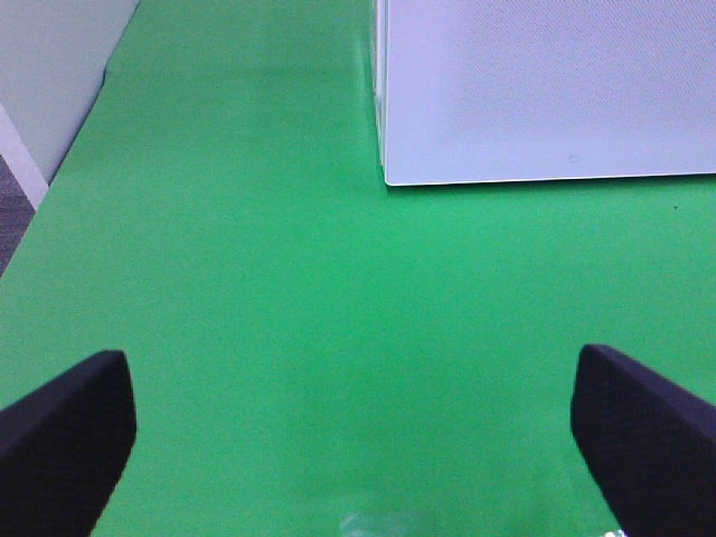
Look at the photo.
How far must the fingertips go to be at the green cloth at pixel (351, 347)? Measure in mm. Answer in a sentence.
Distance is 298 mm.

